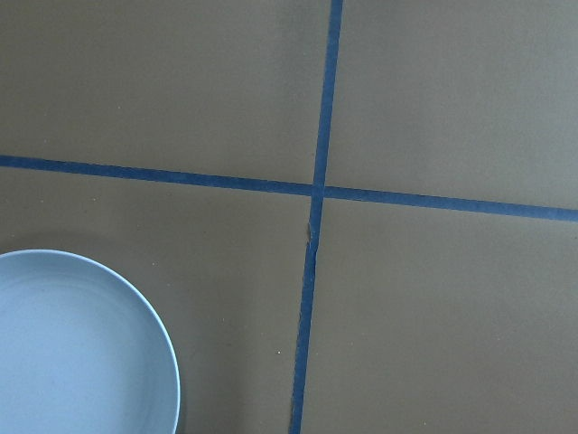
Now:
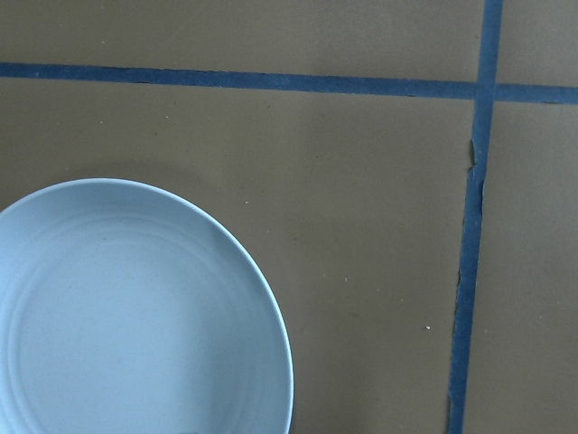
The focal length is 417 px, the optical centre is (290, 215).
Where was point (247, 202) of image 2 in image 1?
[153, 263]
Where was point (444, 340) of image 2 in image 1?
[290, 361]
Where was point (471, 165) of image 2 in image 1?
[309, 240]
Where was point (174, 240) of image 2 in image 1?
[97, 291]
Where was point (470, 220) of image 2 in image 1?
[307, 277]
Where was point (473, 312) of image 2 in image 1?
[309, 341]
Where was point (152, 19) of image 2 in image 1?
[84, 126]
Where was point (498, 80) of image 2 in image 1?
[326, 184]
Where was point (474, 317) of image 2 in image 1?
[310, 344]
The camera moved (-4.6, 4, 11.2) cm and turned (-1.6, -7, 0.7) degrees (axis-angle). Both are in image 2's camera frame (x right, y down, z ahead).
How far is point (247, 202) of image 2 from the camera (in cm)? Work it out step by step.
In image 1: (153, 263)
Lens distortion: small
Without the rotation = (153, 263) rotated by (1.6, 7, -0.7) degrees = (208, 251)
Parallax in y = 251 − 202 = 49 px
Pixels from centre = 251 − 215 = 36 px
Depth = (focal length × move down − pixels from centre × move ahead) / parallax = (417 × 4 − 36 × 11.2) / 49 = (1668 − 403.2) / 49 = 1264.8 / 49 = 25.8 cm
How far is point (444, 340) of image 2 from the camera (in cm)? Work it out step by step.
In image 1: (290, 361)
Lens distortion: small
Without the rotation = (290, 361) rotated by (1.6, 7, -0.7) degrees = (343, 349)
Parallax in x = 343 − 444 = -101 px
Pixels from centre = 343 − 290 = 53 px
Depth = (focal length × move right − pixels from centre × move ahead) / parallax = (417 × (-4.6) − 53 × 11.2) / (-101) = (-1918.2 − 593.6) / (-101) = -2511.8 / (-101) = 24.9 cm
